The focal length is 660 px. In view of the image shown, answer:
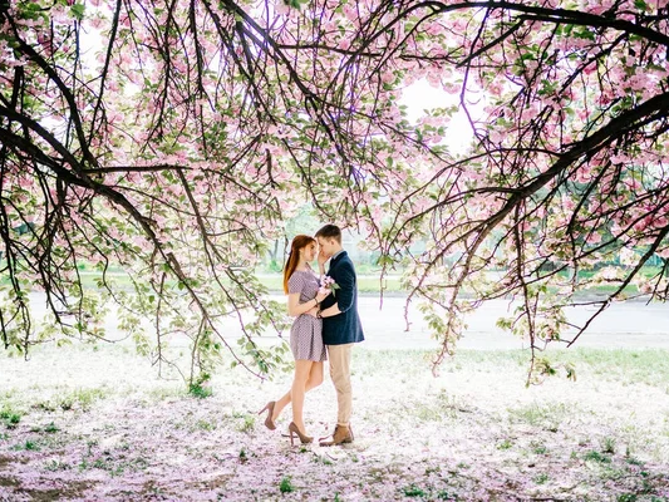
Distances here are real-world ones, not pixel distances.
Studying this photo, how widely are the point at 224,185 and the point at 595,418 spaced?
408 cm

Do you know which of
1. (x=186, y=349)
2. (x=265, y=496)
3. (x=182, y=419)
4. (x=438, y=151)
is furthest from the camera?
(x=186, y=349)

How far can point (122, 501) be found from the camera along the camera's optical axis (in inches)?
154

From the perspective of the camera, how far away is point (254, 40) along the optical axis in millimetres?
4298

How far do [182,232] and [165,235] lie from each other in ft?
1.84

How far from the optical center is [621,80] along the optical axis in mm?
3840

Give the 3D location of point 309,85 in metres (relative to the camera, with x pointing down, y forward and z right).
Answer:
(-1.30, 5.23, -0.20)

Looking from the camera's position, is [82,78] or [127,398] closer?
[82,78]

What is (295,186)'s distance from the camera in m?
5.65

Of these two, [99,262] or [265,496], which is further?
[99,262]

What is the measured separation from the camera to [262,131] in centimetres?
451

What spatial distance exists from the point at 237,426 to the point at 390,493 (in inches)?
81.7

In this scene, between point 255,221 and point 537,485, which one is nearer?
point 537,485

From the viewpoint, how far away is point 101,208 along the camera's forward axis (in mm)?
5959

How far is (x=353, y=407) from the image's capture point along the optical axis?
6.58 metres

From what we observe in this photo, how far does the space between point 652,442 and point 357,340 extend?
257 cm

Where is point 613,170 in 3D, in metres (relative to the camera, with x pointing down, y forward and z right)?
(-0.58, 4.76, 1.98)

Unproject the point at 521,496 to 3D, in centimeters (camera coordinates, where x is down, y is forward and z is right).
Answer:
(151, 411, 115)

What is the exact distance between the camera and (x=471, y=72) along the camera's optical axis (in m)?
4.83

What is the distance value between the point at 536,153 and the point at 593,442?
245 cm

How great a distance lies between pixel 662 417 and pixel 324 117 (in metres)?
4.42

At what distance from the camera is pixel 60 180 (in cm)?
400

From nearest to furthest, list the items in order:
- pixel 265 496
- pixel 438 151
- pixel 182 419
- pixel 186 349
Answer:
pixel 265 496, pixel 438 151, pixel 182 419, pixel 186 349
